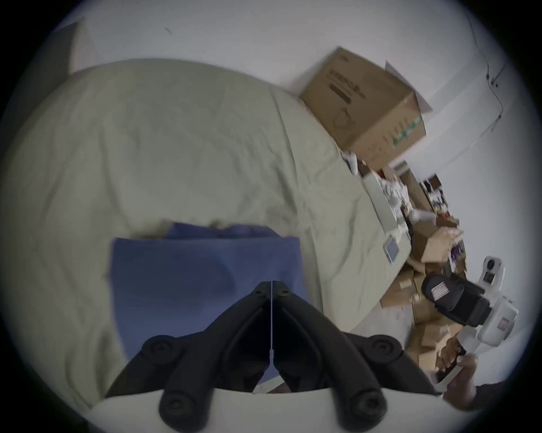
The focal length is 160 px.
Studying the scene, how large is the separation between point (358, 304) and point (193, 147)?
45.2 centimetres

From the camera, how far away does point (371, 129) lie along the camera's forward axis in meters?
0.574

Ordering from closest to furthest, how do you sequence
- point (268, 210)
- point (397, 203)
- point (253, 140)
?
point (268, 210) → point (253, 140) → point (397, 203)

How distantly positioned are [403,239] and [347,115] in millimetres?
706

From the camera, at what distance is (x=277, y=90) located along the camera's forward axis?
2.342 feet

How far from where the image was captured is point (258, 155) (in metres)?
0.319

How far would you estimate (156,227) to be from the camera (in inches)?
6.31

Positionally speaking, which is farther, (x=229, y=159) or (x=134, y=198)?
(x=229, y=159)

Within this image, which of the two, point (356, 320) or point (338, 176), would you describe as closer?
point (356, 320)

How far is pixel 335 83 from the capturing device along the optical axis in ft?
2.174

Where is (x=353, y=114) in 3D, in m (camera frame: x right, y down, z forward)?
(0.407, -0.509, 0.621)

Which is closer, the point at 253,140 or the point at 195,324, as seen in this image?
the point at 195,324

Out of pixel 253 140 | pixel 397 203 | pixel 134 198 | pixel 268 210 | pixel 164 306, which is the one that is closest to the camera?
pixel 164 306

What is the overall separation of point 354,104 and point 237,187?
2.576ft

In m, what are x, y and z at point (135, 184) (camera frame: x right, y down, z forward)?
(-0.183, -0.044, 0.164)

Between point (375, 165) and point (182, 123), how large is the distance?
1.087 m

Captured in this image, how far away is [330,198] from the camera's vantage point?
395mm

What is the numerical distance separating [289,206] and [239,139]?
18.2 centimetres

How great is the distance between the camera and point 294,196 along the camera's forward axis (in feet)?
1.033

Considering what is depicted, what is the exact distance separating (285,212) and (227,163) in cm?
13.5

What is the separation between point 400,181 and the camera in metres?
1.185

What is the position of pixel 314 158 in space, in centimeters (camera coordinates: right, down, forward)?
(12.9, -17.7, 45.3)

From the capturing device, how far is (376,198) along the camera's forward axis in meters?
0.582
